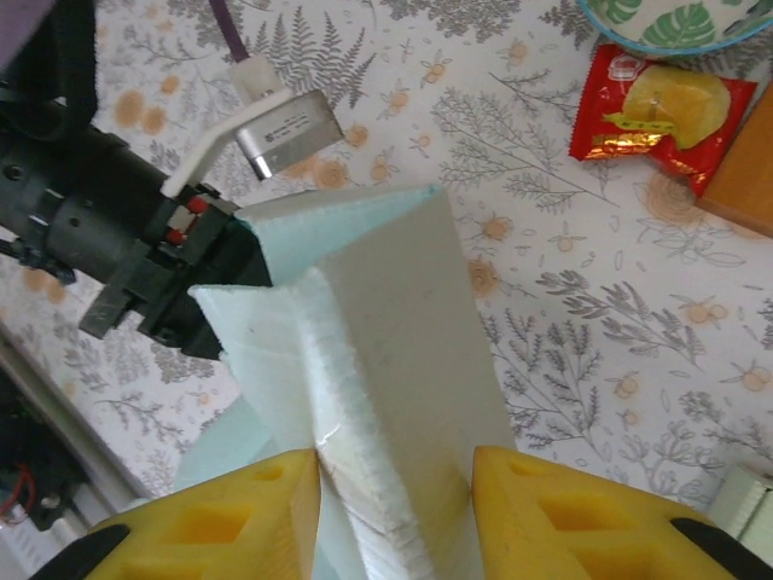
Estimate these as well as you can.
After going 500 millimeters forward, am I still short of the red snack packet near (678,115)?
no

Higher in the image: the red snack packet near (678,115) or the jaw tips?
the red snack packet near (678,115)

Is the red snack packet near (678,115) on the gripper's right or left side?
right

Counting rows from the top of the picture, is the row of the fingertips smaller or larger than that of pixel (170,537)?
smaller

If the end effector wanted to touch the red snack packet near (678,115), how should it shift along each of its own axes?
175 millimeters right, 48 millimeters up, 230 millimeters forward

